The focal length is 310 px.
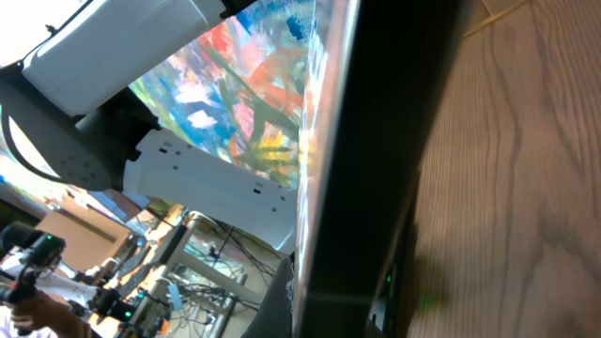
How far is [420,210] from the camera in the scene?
461mm

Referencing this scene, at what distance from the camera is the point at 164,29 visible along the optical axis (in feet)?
0.65

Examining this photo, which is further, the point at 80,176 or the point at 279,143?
the point at 279,143

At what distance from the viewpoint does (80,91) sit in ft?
0.77

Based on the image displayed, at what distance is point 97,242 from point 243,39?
369.6 centimetres

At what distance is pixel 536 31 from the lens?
0.50 meters

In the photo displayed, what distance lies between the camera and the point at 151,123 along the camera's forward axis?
329 millimetres

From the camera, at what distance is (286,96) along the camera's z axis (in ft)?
3.30

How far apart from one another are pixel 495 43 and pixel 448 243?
414 mm

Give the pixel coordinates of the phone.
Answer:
(377, 141)

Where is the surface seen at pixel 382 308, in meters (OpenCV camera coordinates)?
(0.104, 0.173, 0.372)

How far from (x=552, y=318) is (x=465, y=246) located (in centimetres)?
11.1

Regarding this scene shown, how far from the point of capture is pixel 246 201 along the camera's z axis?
1.034 ft

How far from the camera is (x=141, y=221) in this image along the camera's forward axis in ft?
8.09

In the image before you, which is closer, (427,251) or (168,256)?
(427,251)

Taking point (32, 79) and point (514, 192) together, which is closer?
point (32, 79)

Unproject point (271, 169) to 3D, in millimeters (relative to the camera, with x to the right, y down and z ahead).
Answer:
(-116, 8, 1376)

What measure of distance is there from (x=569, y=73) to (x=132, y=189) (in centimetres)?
56.0
